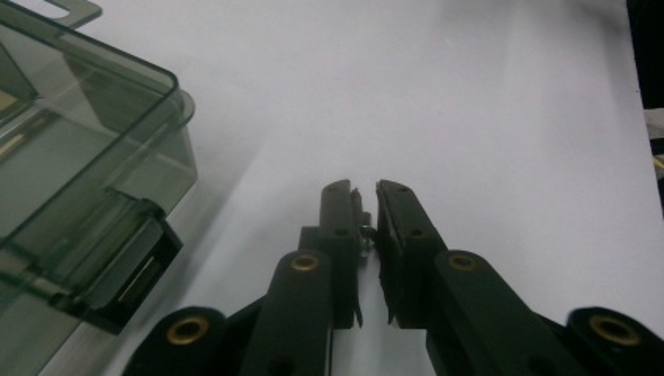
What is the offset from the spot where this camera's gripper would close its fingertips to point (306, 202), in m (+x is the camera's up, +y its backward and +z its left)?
(0.002, -0.005, 0.019)

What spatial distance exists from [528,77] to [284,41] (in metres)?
0.131

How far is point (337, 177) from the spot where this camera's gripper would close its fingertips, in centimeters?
1.9

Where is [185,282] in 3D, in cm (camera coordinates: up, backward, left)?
(-2.7, -9.7, 4.2)

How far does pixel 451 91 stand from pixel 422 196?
0.216 feet

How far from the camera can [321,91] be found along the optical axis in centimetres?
14.8

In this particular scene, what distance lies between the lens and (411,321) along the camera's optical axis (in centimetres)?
7.5

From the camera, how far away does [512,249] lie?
12.4cm

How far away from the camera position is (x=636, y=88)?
194 millimetres

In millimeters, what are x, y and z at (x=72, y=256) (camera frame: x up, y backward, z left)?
(-13, -64, 49)

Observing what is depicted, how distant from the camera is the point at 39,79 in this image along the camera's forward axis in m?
0.105

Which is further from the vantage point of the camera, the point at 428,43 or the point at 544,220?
the point at 428,43

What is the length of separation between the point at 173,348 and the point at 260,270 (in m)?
0.052

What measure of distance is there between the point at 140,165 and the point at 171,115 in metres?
0.014

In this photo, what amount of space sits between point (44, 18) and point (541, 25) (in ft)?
0.814

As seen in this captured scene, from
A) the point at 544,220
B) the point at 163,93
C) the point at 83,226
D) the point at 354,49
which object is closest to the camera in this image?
the point at 83,226

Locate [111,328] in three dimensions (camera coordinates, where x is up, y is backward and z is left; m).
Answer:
(-0.033, -0.080, 0.052)

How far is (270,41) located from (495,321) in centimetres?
14.9

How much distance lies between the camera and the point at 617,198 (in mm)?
147

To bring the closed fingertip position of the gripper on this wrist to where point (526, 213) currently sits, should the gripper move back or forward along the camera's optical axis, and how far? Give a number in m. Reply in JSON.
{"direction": "forward", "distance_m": 0.020}

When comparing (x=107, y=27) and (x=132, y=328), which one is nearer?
(x=132, y=328)

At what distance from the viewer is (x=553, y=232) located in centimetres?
13.1

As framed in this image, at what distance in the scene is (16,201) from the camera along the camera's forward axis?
100mm

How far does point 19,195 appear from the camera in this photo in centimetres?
10.1

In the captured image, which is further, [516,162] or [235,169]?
[516,162]

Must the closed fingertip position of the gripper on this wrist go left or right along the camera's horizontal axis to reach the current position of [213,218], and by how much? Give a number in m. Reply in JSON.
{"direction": "left", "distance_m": 0.048}

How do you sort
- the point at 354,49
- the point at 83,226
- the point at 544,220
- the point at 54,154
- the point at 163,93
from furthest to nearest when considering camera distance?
the point at 354,49
the point at 544,220
the point at 54,154
the point at 163,93
the point at 83,226
